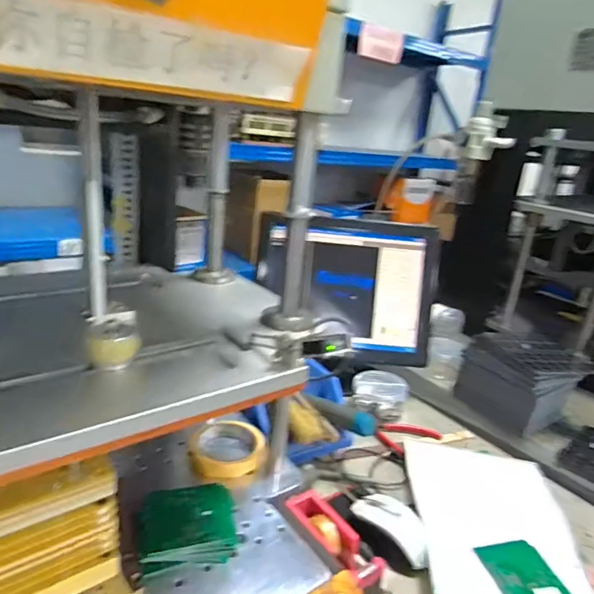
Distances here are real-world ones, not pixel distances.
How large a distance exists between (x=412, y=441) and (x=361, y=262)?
34.2 centimetres

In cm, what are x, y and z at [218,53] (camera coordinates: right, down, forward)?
(-5.1, -15.8, 30.9)

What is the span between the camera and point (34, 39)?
9.93 inches

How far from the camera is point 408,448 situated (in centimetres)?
77.0

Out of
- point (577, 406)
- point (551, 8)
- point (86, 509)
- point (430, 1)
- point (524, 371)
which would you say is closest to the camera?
point (86, 509)

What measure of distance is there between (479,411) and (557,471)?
164 mm

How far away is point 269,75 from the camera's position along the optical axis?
33.4 centimetres

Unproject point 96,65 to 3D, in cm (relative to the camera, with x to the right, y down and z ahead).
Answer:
(-11.5, -13.4, 27.5)

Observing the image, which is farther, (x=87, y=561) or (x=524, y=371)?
(x=524, y=371)

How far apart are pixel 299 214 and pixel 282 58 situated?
17.7cm

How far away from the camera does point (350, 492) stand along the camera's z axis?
2.224 ft

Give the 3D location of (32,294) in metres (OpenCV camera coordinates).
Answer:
(-0.299, -0.002, 0.537)

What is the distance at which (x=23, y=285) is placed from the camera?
549 mm

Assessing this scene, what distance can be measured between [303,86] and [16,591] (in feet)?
1.435

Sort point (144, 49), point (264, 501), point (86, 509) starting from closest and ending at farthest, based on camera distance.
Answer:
point (144, 49)
point (86, 509)
point (264, 501)

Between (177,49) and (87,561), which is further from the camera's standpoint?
(87,561)

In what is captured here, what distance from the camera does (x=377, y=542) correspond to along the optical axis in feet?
1.932

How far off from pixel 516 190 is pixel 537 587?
874 mm

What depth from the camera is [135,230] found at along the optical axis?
29.37 inches

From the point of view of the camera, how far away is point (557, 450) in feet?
2.729

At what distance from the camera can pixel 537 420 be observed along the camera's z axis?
868 mm

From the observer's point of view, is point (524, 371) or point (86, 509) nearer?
point (86, 509)

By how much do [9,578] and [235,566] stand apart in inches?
7.79
